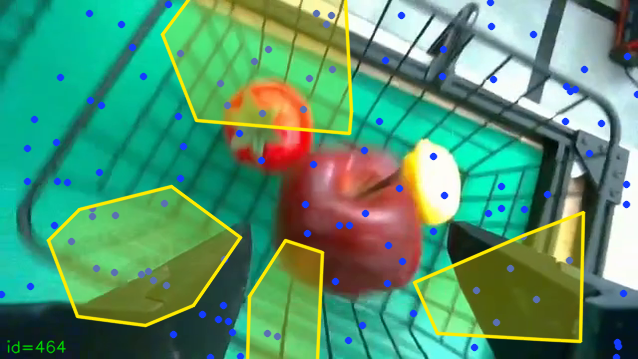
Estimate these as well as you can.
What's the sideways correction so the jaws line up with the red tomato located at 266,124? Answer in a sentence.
The side-to-side move that centers the gripper on the red tomato located at 266,124 is 5.4 centimetres to the left.
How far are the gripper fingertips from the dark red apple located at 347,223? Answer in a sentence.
The dark red apple located at 347,223 sits 7.6 centimetres from the gripper's fingertips.
